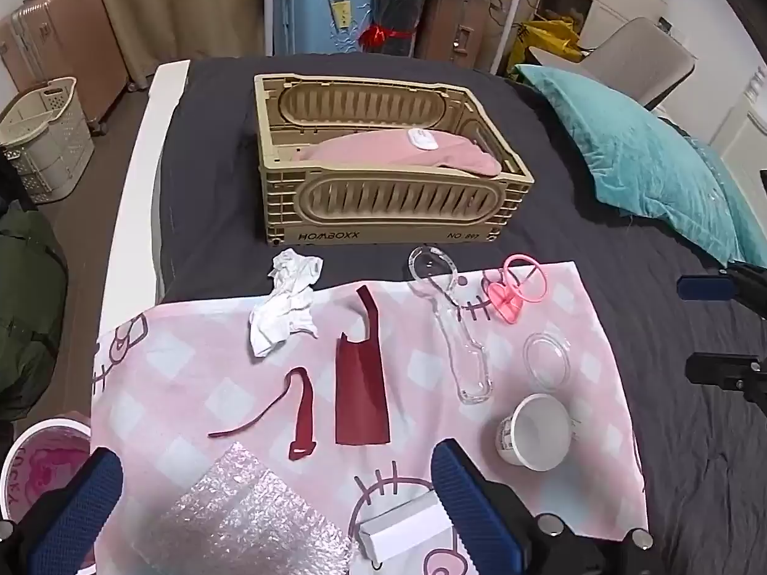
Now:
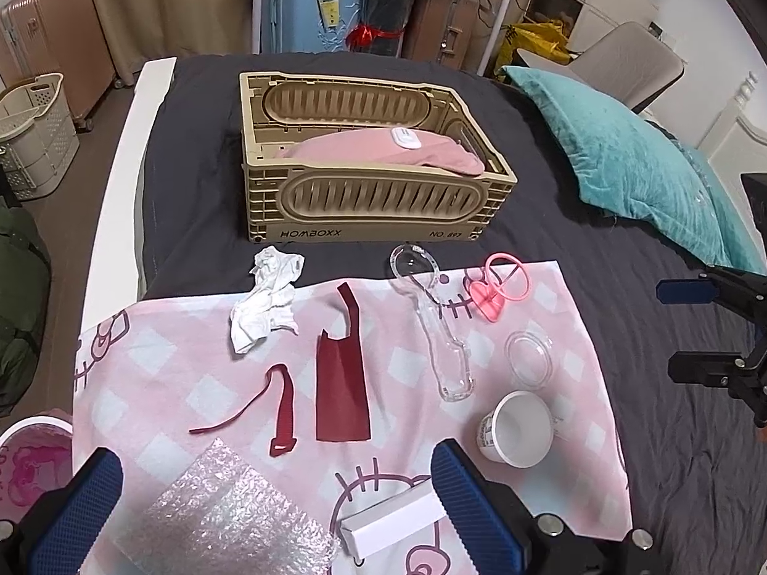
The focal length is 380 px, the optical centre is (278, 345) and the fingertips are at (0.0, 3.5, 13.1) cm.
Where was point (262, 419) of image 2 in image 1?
[281, 422]
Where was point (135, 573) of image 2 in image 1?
out of view
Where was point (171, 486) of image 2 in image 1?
[190, 490]
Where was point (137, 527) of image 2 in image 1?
[155, 530]
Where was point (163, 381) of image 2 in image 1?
[181, 385]
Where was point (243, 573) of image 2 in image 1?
out of view
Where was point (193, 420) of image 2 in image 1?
[212, 424]
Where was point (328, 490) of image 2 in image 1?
[347, 493]
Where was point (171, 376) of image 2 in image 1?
[189, 380]
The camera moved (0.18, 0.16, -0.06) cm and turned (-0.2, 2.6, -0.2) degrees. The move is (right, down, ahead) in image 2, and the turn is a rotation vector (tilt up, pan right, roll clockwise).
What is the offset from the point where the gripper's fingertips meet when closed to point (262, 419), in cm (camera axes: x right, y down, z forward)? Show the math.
Match in image 1: (281, 422)
Lens distortion: small
Without the rotation = (281, 422) rotated by (0.2, -2.6, 0.2) degrees = (263, 421)
Shift in y = 421 − 419 = 2 px, too small to triangulate
Depth by eye ≈ 32.4 cm
Right of the camera = (x − centre x) × depth / focal length = (262 − 278) × 32.4 / 380 = -1.4 cm
Down from the camera = (y − centre y) × depth / focal length = (419 − 345) × 32.4 / 380 = 6.3 cm
From the fingertips = (right, down, depth) − fingertips = (-1.4, 6.3, 32.4) − (0.0, 3.5, 13.1) = (-1.4, 2.8, 19.3) cm
Is that point where the fingertips would close? no
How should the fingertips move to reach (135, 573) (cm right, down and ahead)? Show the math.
Match in image 1: out of view, so can't triangulate
Depth by eye ≈ 24.6 cm
Right of the camera ≈ -11.3 cm
Down from the camera ≈ 18.0 cm
From the fingertips = (right, down, depth) − fingertips = (-11.3, 18.0, 24.6) − (0.0, 3.5, 13.1) = (-11.3, 14.5, 11.5) cm
Is that point where the fingertips would close? no
